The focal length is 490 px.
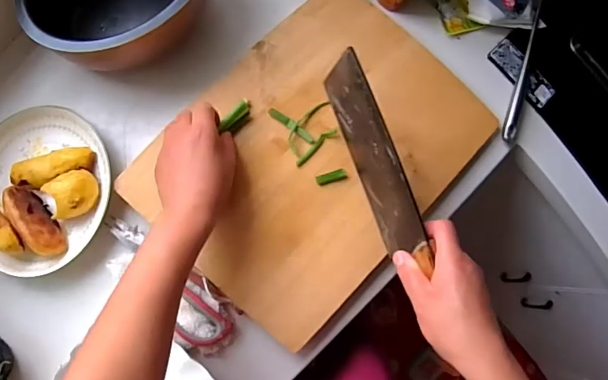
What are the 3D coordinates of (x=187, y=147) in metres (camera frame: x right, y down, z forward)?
(-0.110, -0.043, 0.457)

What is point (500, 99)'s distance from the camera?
1.937ft

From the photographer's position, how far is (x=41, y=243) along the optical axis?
0.485m

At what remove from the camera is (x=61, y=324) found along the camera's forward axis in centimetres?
50.5

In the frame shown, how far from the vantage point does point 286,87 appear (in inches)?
21.84

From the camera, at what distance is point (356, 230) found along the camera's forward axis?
531 millimetres

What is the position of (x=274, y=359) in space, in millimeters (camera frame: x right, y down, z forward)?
(-33, 189, 520)

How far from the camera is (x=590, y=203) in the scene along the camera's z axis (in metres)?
0.597

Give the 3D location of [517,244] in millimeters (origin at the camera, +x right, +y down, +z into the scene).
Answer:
(403, 87, 850)

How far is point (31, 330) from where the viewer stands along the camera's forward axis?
0.502 meters

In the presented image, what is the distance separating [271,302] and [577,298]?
60.5 cm

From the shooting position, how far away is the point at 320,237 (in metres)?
0.525

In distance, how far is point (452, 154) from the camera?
0.555 metres
